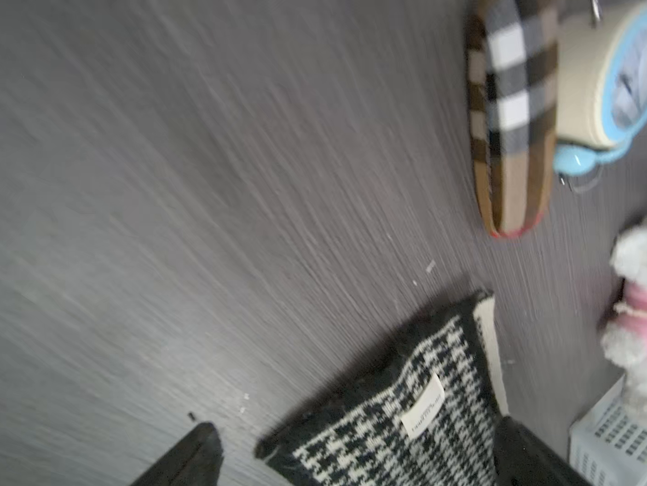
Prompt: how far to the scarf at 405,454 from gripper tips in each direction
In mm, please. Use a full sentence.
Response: In gripper coordinates, the offset from the fingertips to the scarf at 405,454 is 50 mm to the right, 177 mm down and 114 mm forward.

